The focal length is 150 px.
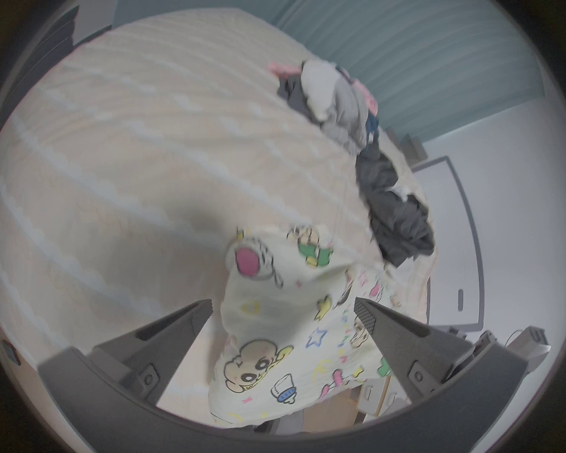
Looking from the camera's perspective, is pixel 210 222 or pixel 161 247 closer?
pixel 161 247

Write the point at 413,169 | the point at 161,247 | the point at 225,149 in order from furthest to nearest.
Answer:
the point at 413,169 > the point at 225,149 > the point at 161,247

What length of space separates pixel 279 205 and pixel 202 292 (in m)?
0.14

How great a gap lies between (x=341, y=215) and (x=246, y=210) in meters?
0.19

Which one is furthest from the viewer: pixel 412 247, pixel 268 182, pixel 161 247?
pixel 412 247

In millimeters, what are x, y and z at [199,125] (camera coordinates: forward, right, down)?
(156, -106, -127)

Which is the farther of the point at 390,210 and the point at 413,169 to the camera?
the point at 413,169

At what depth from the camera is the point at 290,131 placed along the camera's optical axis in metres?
0.25

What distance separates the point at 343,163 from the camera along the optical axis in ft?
1.14

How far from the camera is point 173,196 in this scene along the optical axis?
12.8 cm

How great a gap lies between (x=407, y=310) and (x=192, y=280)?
2.432ft

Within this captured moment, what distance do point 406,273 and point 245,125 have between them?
1.822ft

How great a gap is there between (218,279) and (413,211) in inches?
16.38

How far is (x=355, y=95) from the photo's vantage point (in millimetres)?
289

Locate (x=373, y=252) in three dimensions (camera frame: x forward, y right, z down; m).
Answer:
(0.343, 0.226, 0.066)

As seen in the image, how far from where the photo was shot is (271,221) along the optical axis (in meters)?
0.19

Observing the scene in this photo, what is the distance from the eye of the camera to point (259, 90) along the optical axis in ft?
0.78

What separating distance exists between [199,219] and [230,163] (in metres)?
0.08

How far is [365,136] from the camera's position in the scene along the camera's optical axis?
0.35 m

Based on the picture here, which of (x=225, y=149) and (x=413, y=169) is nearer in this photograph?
(x=225, y=149)

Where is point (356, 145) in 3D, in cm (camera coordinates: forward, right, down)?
(37.6, 20.7, -22.8)

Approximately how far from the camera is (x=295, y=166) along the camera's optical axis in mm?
239

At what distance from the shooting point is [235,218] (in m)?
0.17
